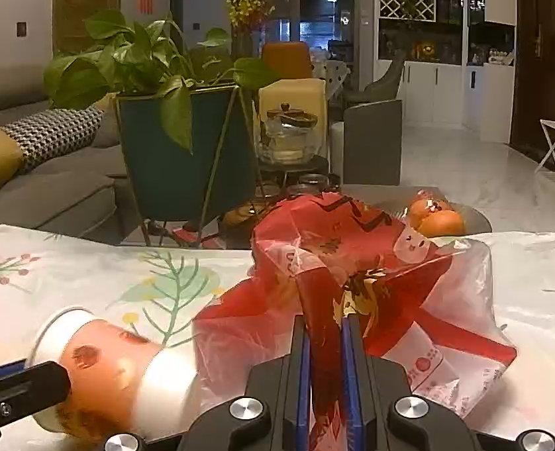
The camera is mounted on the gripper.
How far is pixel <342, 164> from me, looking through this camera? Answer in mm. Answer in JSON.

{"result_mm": 1919}

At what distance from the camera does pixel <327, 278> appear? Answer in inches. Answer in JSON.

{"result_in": 5.2}

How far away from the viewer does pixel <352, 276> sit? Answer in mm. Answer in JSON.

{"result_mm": 137}

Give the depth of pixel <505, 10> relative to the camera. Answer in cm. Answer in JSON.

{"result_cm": 326.8}

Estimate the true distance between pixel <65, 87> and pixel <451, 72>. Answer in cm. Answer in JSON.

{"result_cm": 458.0}

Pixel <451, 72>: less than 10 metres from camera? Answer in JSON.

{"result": true}

